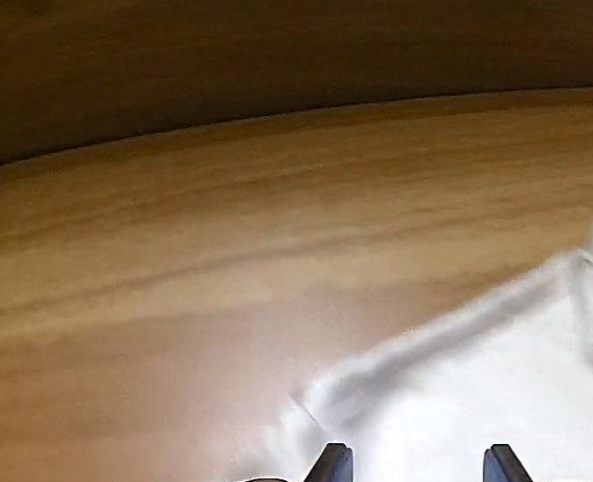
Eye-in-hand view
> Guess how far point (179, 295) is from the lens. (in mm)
That's 235 mm.
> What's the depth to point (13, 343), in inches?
9.1 in, roughly.
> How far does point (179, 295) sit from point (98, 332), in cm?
Close to 3.3 cm.
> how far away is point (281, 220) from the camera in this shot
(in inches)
Looks like 9.9 in.
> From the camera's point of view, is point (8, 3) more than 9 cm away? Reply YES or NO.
YES
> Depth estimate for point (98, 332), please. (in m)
Point (98, 332) sits about 0.229 m away.
